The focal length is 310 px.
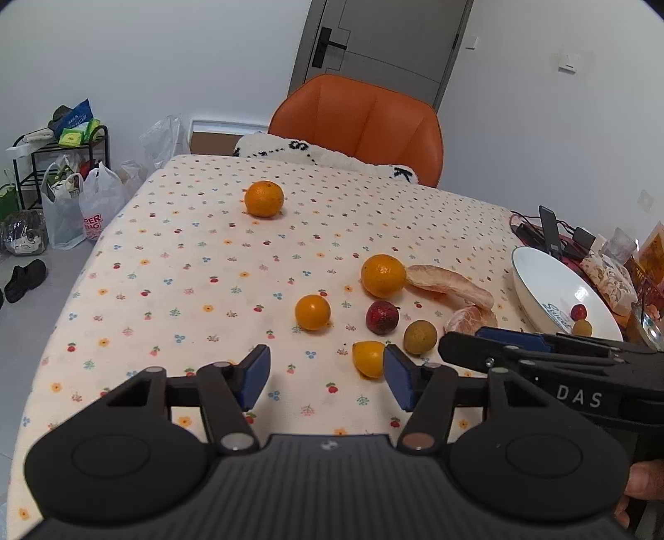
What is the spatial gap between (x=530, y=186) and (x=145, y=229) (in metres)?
1.30

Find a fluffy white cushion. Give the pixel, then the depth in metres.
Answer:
(316, 154), 0.728 metres

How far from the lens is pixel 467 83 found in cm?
132.7

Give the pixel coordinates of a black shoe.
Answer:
[25,279]

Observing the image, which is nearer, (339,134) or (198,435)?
(198,435)

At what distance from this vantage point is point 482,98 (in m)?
1.24

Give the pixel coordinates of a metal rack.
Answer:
[51,148]

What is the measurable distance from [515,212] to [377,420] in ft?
2.23

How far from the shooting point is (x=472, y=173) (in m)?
1.36

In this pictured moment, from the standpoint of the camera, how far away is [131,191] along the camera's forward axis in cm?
125.0

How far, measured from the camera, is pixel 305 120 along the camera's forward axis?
30.07 inches

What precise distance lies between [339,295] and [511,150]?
4.256ft

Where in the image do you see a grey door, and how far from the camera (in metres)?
(382, 42), 1.288 metres

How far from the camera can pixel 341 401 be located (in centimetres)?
18.0

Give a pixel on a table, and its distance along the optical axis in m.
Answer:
[125, 291], 0.198 m

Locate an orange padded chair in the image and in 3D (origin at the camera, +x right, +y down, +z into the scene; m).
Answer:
[361, 125], at (0.092, -0.431, 0.796)

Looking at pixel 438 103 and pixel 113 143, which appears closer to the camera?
pixel 113 143

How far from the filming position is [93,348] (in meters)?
0.15

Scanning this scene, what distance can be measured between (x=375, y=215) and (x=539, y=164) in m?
1.04

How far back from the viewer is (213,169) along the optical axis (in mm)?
400

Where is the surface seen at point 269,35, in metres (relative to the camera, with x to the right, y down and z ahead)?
(-0.299, -1.220, 1.179)

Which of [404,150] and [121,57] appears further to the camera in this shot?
[121,57]

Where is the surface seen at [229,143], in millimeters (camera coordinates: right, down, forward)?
(-513, -695, 1435)
